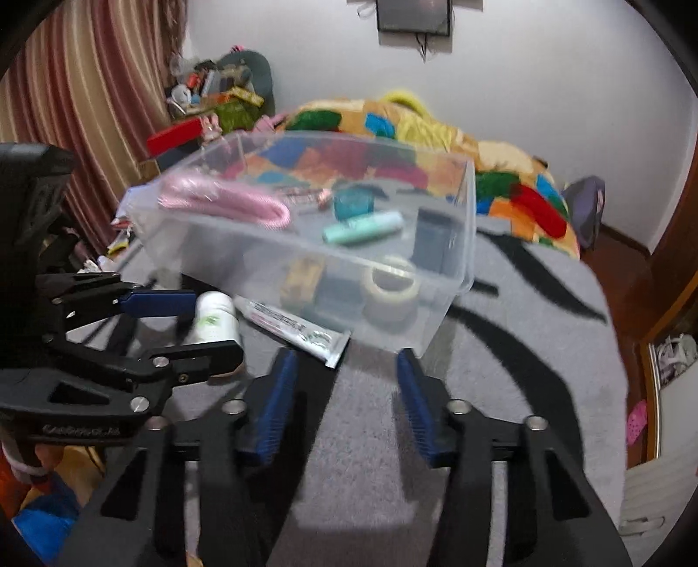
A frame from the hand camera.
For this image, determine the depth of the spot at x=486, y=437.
Approximately 6 cm
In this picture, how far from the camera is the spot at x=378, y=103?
Approximately 71 cm
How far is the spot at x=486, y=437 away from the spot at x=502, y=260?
Approximately 19 cm
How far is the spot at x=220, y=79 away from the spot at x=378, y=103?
Approximately 130 cm
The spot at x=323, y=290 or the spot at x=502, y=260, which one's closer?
The spot at x=323, y=290
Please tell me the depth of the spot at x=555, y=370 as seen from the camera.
Approximately 13 cm
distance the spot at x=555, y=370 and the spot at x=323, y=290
Approximately 16 cm
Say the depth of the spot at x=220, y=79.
Approximately 122 cm
